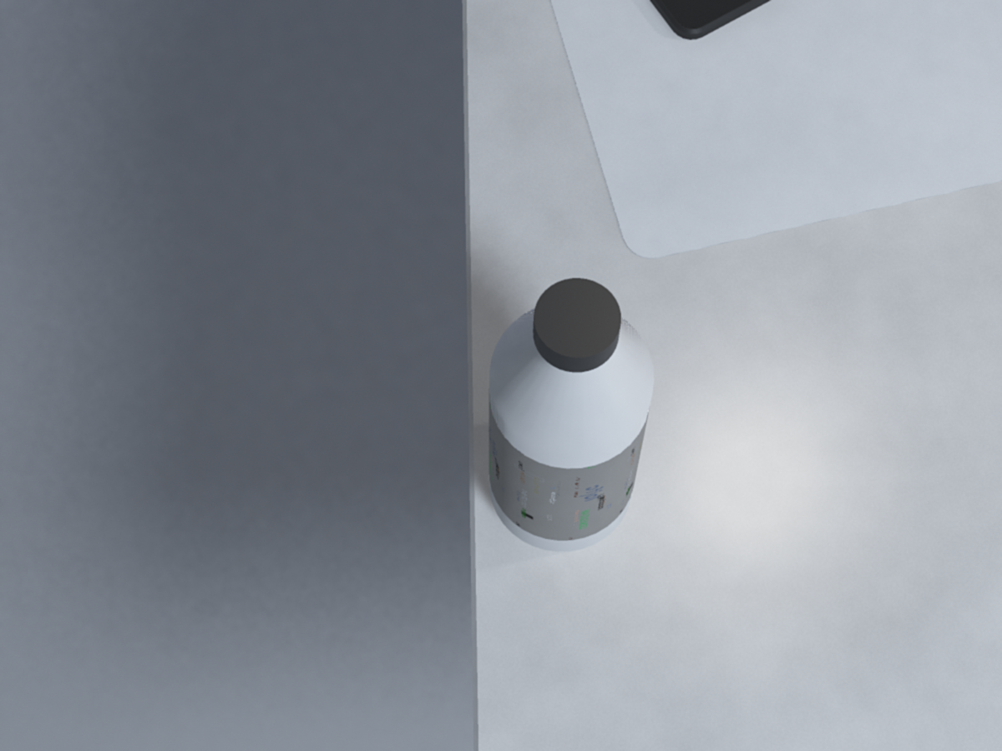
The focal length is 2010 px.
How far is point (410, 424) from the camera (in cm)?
171.7
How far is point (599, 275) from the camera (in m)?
0.88
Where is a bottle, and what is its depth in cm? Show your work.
Position in the image: (567, 417)
Opposite edges: (490, 413), (647, 415)
Span in pixels = √((647 - 490)² + (415 - 413)²) = 157 px
Physical span ≈ 5.8 cm
Distance from the camera = focal length · physical span / span in pixels = 2010 · 5.8 / 157 = 74.3 cm
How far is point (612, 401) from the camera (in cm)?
71.2
